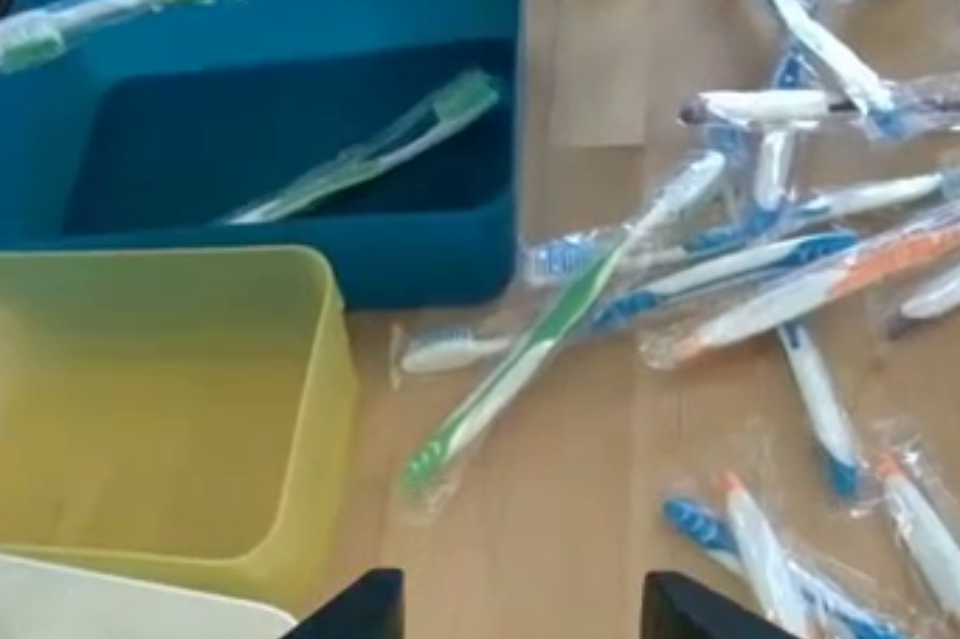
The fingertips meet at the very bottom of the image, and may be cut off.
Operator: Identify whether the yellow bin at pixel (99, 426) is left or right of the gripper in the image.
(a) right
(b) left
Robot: b
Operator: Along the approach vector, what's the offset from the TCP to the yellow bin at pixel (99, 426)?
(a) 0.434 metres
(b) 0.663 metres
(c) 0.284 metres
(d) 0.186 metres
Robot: c
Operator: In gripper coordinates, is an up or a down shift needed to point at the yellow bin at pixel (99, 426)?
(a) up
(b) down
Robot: b
